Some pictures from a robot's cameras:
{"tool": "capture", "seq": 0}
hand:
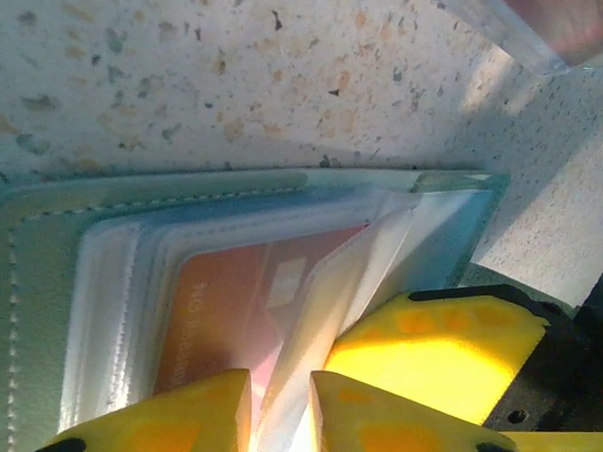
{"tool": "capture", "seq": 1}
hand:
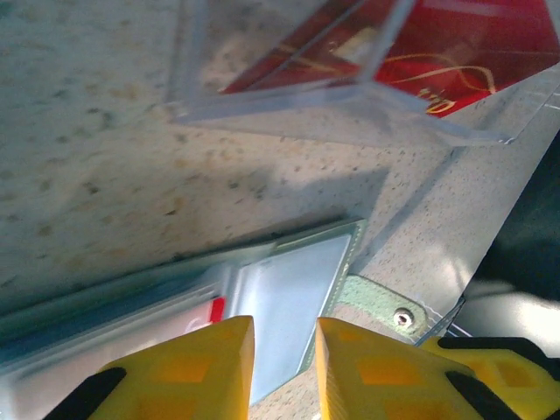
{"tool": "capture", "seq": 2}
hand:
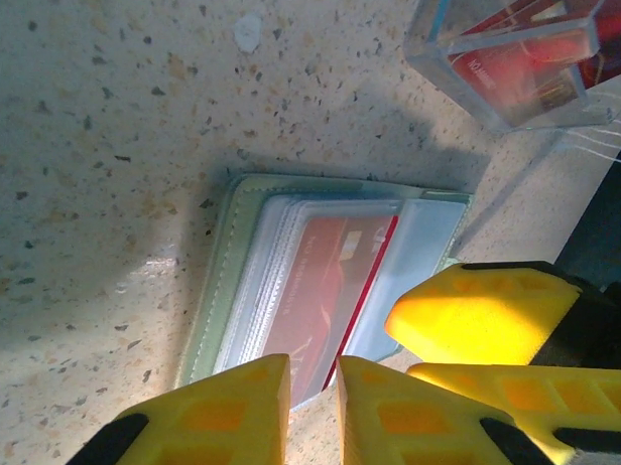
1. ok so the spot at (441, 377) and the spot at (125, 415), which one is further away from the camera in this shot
The spot at (441, 377).
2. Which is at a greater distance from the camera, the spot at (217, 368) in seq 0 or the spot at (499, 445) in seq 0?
The spot at (217, 368) in seq 0.
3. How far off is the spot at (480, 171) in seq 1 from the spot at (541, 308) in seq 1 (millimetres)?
445 mm.
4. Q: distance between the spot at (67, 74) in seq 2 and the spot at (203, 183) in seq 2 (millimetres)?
36 mm.
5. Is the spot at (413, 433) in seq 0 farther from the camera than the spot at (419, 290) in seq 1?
No.
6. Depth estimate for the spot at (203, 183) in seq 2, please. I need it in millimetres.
95 mm.
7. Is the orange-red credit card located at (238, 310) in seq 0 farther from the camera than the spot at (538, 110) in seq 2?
No.
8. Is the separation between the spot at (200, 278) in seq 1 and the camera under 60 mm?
No.
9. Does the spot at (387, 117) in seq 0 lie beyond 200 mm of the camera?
No.
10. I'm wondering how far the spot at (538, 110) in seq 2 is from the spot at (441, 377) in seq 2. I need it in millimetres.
128 mm.
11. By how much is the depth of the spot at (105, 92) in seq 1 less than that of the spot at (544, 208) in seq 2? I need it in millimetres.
310 mm.
